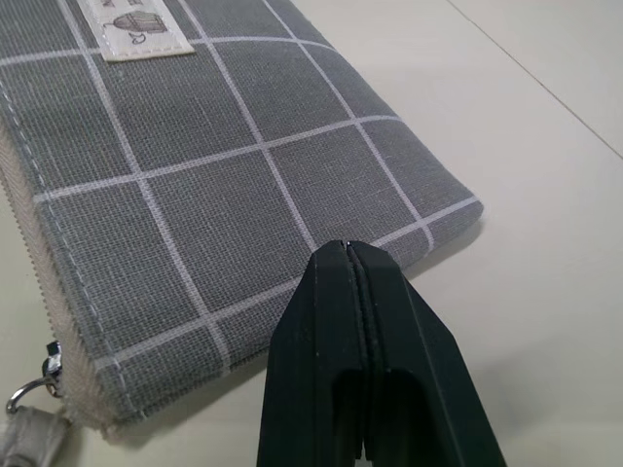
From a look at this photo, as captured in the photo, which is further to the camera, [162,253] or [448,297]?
[448,297]

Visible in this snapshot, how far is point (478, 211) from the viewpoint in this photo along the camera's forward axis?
13.6 cm

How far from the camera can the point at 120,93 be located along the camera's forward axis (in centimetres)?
10.3

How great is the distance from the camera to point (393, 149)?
132mm

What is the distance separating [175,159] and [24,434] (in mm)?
71

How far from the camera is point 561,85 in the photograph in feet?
0.793

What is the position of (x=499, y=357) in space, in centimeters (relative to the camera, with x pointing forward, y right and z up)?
(11.4, 5.8, -3.7)

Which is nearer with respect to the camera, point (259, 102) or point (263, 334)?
point (263, 334)

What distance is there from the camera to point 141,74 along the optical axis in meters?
0.108

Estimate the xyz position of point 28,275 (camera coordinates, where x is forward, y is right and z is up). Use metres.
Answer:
(0.084, -0.062, -0.010)

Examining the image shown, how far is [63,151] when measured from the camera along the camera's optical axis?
0.324 feet

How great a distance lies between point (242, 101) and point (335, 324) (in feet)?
0.255

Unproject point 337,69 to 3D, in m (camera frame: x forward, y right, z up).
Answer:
(0.144, 0.011, 0.062)

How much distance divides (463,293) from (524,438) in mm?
42

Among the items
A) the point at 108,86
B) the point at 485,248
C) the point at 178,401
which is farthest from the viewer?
the point at 485,248

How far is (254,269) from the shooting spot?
9.9 cm

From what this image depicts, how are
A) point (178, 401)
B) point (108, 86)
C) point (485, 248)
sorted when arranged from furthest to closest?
point (485, 248)
point (108, 86)
point (178, 401)

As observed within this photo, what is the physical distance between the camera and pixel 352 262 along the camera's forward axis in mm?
84

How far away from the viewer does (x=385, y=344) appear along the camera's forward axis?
0.190ft

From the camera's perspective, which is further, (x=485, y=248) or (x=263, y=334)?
(x=485, y=248)

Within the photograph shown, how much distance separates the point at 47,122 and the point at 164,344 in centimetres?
7.0

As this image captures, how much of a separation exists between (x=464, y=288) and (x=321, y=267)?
0.210ft
